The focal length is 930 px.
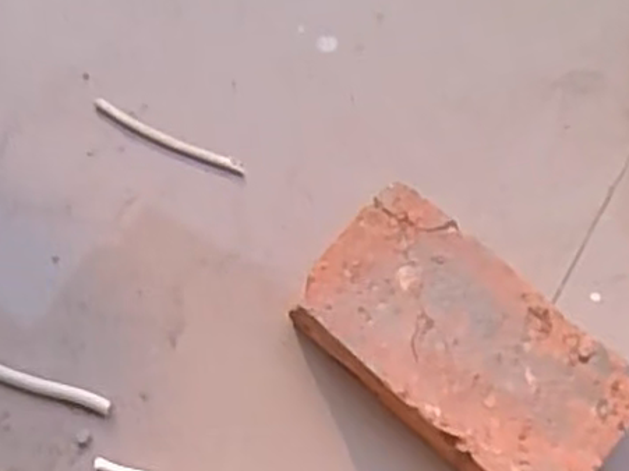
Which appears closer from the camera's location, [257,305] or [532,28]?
[257,305]

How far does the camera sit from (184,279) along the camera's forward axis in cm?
58.8

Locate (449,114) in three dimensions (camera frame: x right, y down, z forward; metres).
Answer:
(0.093, -0.083, 0.634)

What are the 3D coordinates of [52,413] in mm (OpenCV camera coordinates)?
(-157, 106, 556)

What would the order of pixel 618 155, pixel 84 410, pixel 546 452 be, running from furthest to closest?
1. pixel 618 155
2. pixel 84 410
3. pixel 546 452

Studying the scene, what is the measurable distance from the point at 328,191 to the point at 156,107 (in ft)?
0.435

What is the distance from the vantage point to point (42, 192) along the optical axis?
0.603 m

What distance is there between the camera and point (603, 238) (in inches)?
23.78

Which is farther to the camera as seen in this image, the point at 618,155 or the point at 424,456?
the point at 618,155

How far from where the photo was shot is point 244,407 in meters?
0.563

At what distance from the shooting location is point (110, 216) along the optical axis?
60.4 cm

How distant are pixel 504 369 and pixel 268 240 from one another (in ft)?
0.569

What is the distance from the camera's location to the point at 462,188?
2.001ft

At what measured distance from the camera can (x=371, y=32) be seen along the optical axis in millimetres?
669

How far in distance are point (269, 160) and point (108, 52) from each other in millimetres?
139

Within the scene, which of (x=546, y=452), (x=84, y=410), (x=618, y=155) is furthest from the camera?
(x=618, y=155)

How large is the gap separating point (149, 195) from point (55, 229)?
64mm

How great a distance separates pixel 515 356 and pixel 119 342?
237 millimetres

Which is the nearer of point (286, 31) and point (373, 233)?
point (373, 233)

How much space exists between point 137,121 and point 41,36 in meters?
0.095

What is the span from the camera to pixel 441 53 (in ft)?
2.115

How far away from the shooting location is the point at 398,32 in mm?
668

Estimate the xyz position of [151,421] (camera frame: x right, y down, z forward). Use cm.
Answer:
(-9.7, 11.1, 55.6)
